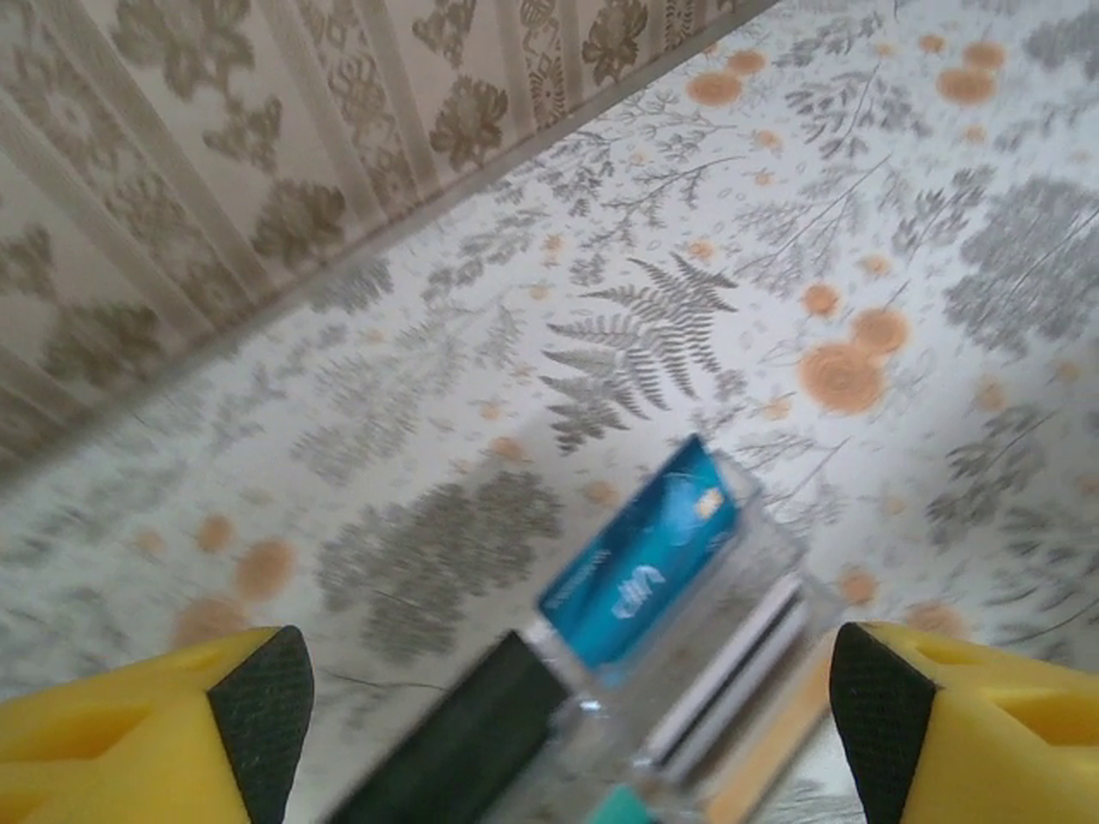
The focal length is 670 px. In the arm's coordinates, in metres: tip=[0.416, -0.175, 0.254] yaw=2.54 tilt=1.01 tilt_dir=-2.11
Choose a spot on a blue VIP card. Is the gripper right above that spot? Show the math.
Blue VIP card: pixel (615, 591)
Where the gripper would land: (614, 759)
Offset right in the picture ≈ 0.004 m
Offset up in the picture ≈ 0.051 m
Picture right, in the arm's axes = (cos(yaw), sin(yaw)) = (cos(2.54), sin(2.54)) = (-0.824, 0.566)
Picture up, in the arm's axes = (-sin(yaw), cos(yaw)) = (-0.566, -0.824)
Move = offset right × picture right + offset up × picture up = 0.004 × (-0.824, 0.566) + 0.051 × (-0.566, -0.824) = (-0.032, -0.040) m
Target = tip + move = (0.416, -0.175) + (-0.032, -0.040) = (0.384, -0.215) m
Length of the move = √((-0.032)² + (-0.040)²) = 0.051 m
Lined up (within 0.02 m)? 0.051 ≥ 0.02, so no
